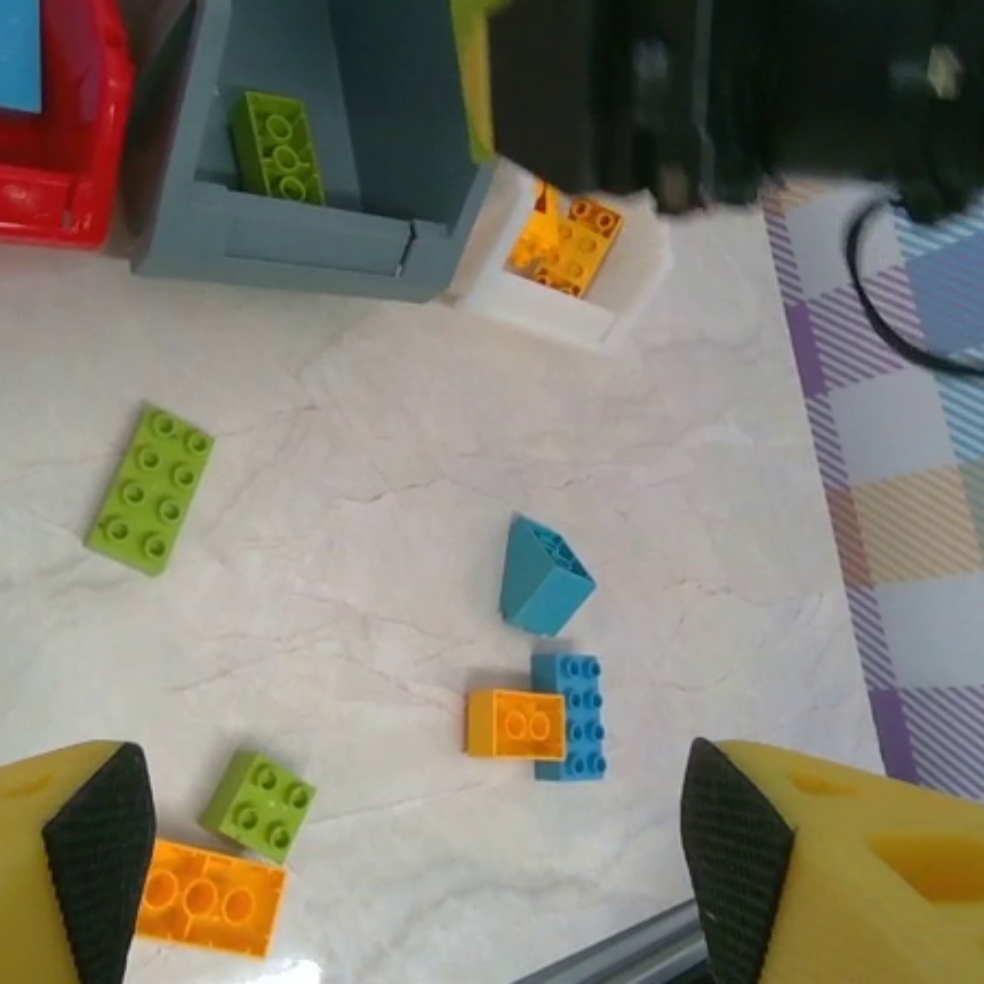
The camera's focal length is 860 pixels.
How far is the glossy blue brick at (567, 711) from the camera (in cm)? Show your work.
True span ≈ 6.1 cm
Edge pixels: (565, 656), (571, 780)
Apparent span = √((571 - 565)² + (780 - 656)²) = 124 px
Distance from the camera = focal length · true span / apparent span = 860 · 6.1 / 124 = 42.3 cm
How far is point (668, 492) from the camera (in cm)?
56.8
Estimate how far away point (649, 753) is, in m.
0.498
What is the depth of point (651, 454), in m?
0.566
